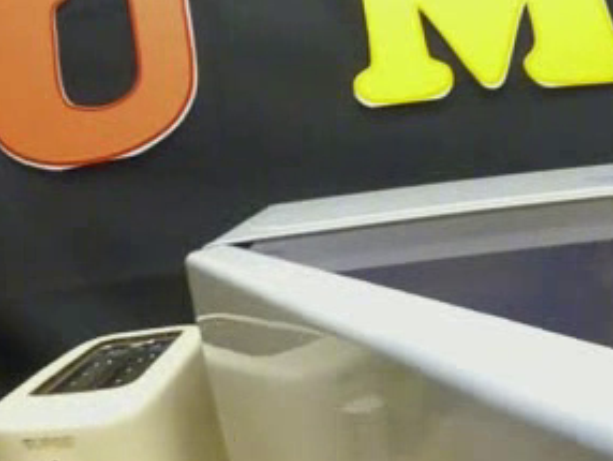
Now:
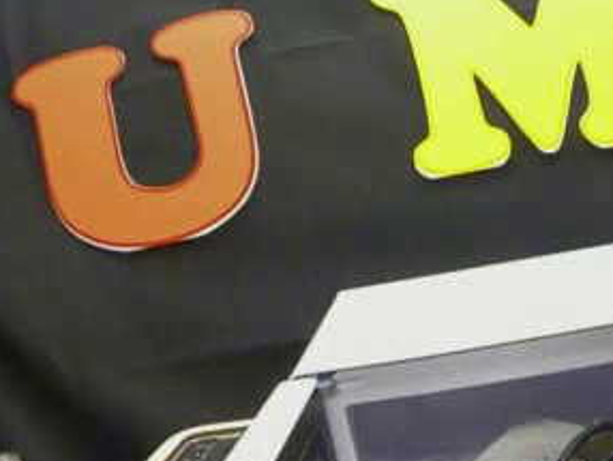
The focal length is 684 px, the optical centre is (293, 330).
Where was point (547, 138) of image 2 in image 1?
[490, 74]
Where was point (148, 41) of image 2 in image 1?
out of view
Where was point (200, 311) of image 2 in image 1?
[125, 233]
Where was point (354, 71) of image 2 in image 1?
[299, 2]
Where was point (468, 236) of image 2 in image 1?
[404, 164]
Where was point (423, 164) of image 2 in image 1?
[363, 92]
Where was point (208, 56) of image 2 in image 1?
out of view
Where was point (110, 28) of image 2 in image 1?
out of view
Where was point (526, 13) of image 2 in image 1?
out of view
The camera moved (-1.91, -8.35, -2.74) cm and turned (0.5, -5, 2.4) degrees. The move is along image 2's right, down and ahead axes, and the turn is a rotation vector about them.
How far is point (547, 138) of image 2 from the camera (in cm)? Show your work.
Same point in image 1: (490, 74)
Lens distortion: too large to triangulate
Depth ≈ 72.7 cm
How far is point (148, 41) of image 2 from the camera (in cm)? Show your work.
Same point in image 1: out of view, so can't triangulate
Depth ≈ 74.2 cm
